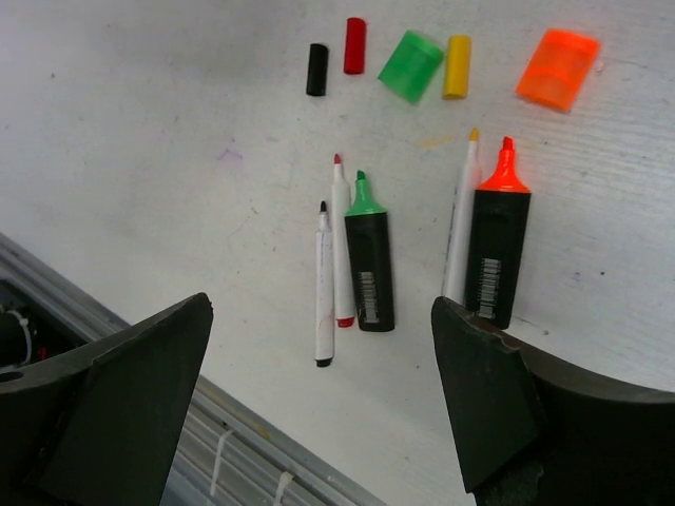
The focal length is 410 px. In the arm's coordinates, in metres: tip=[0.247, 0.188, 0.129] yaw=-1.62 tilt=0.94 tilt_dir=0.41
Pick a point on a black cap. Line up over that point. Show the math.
Black cap: pixel (317, 69)
Going straight down, the gripper lands at: (426, 274)
Offset right in the picture ≈ -0.071 m
Offset up in the picture ≈ 0.129 m
Picture right, in the arm's axes = (cos(yaw), sin(yaw)) = (cos(-1.62), sin(-1.62)) = (-0.049, -0.999)
Picture up, in the arm's axes = (-sin(yaw), cos(yaw)) = (0.999, -0.049)
Move = offset right × picture right + offset up × picture up = -0.071 × (-0.049, -0.999) + 0.129 × (0.999, -0.049) = (0.132, 0.065) m
Target = tip + move = (0.247, 0.188) + (0.132, 0.065) = (0.379, 0.253) m
Distance to move = √(0.132² + 0.065²) = 0.147 m
Lined up already (within 0.02 m)? 0.147 ≥ 0.02, so no
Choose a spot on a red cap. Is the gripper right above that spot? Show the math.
Red cap: pixel (354, 46)
Going straight down, the gripper lands at: (426, 274)
Offset right in the picture ≈ -0.045 m
Offset up in the picture ≈ 0.137 m
Picture right, in the arm's axes = (cos(yaw), sin(yaw)) = (cos(-1.62), sin(-1.62)) = (-0.049, -0.999)
Picture up, in the arm's axes = (-sin(yaw), cos(yaw)) = (0.999, -0.049)
Move = offset right × picture right + offset up × picture up = -0.045 × (-0.049, -0.999) + 0.137 × (0.999, -0.049) = (0.139, 0.038) m
Target = tip + move = (0.247, 0.188) + (0.139, 0.038) = (0.386, 0.226) m
Distance to move = √(0.139² + 0.038²) = 0.144 m
Lined up (within 0.02 m)? 0.144 ≥ 0.02, so no
